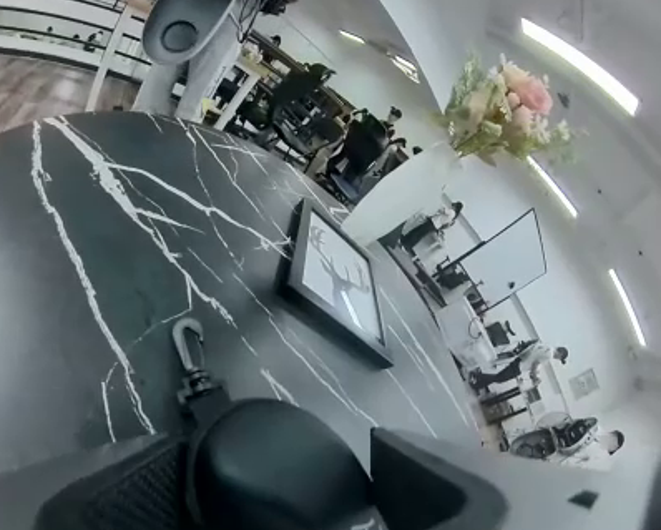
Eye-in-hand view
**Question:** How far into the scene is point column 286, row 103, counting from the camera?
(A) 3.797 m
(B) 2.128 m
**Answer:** B

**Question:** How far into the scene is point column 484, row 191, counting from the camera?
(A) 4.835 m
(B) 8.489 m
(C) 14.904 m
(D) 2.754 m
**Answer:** A

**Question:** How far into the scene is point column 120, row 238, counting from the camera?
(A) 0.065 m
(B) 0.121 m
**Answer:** B

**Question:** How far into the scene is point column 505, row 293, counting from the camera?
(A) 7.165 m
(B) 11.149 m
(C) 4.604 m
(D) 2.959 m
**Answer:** D

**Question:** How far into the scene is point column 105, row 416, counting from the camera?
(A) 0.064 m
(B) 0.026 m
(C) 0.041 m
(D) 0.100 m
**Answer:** A

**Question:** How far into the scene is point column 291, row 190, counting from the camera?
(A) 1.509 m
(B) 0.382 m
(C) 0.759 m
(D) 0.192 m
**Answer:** B

